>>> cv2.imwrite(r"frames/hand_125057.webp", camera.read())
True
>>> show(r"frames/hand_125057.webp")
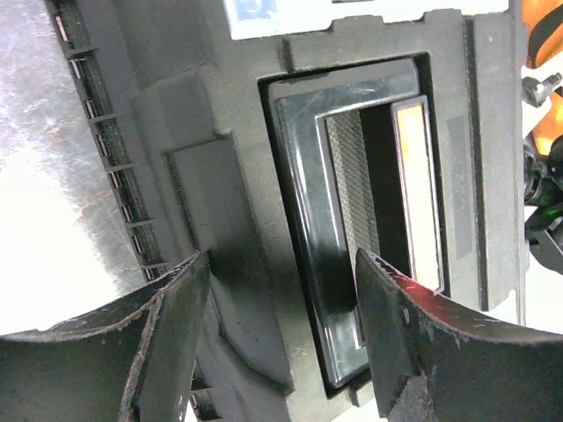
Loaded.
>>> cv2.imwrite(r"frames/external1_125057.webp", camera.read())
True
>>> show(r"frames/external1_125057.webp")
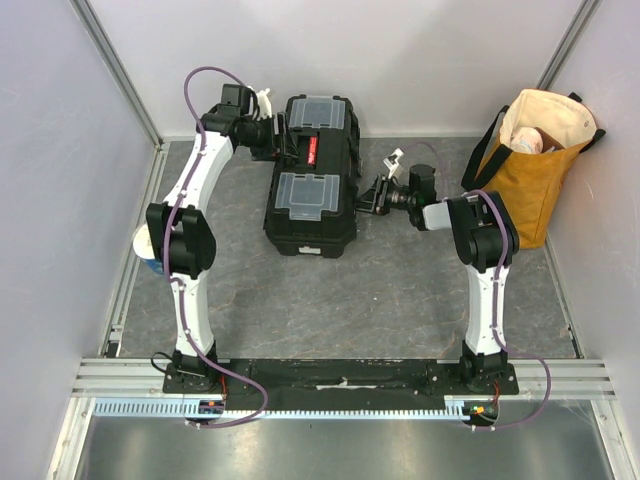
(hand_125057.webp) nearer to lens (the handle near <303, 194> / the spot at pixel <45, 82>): the handle near <303, 194>
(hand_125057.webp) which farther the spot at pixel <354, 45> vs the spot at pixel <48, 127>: the spot at pixel <48, 127>
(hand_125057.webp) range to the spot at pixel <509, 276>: 0.183 meters
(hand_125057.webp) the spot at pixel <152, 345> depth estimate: 0.084 meters
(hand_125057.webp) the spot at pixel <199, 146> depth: 0.128 meters
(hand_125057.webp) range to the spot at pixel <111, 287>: 0.287 meters
